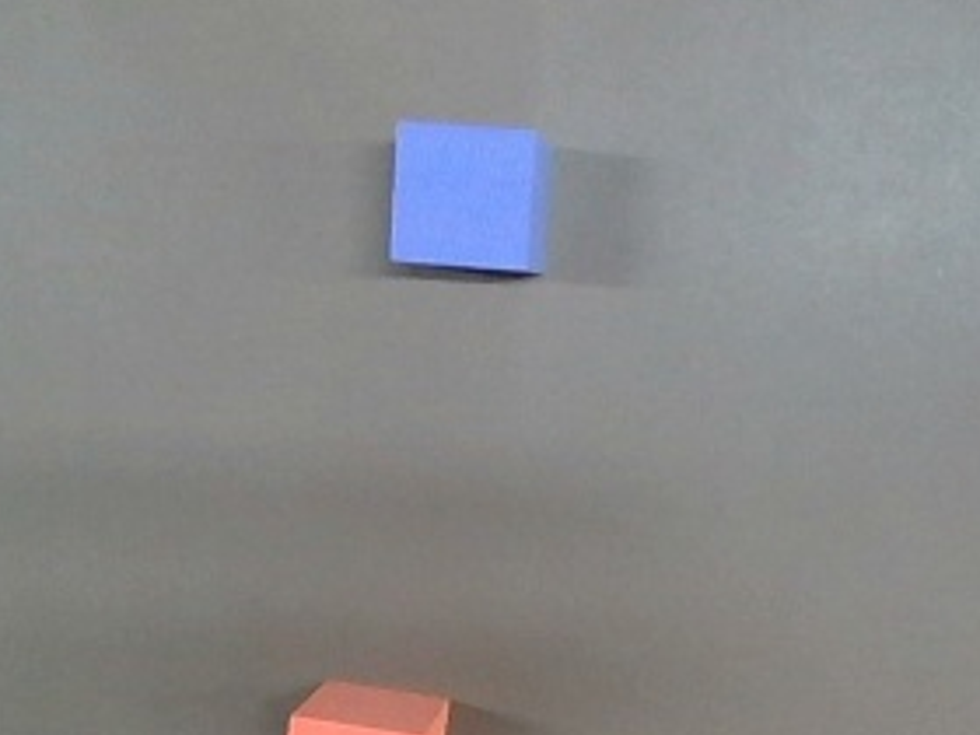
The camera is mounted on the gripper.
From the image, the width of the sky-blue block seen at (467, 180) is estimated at 6.6 centimetres.
